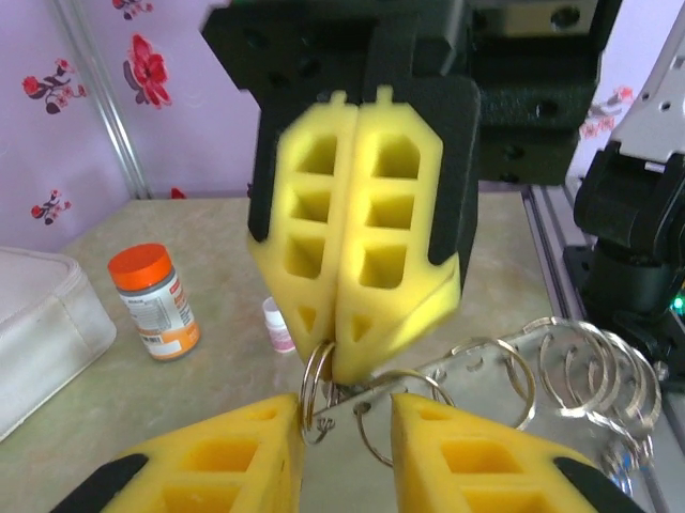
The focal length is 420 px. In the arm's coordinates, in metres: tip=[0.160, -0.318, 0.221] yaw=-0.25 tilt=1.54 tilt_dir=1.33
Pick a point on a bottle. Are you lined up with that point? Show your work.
Bottle: at (143, 273)
Spot straight below the gripper: (347, 387)
Gap right in the picture ≈ -0.195 m
Gap up in the picture ≈ 0.235 m
Picture right, in the arm's axes = (cos(yaw), sin(yaw)) = (cos(-0.25), sin(-0.25)) = (0.969, -0.247)
Picture up, in the arm's axes = (-sin(yaw), cos(yaw)) = (0.247, 0.969)
Move = gap right × picture right + gap up × picture up = -0.195 × (0.969, -0.247) + 0.235 × (0.247, 0.969) = (-0.131, 0.276) m
Goal = tip + move = (0.160, -0.318) + (-0.131, 0.276) = (0.029, -0.042) m
Length of the move = √((-0.131)² + 0.276²) = 0.306 m
Lined up (within 0.02 m)? 0.306 ≥ 0.02, so no
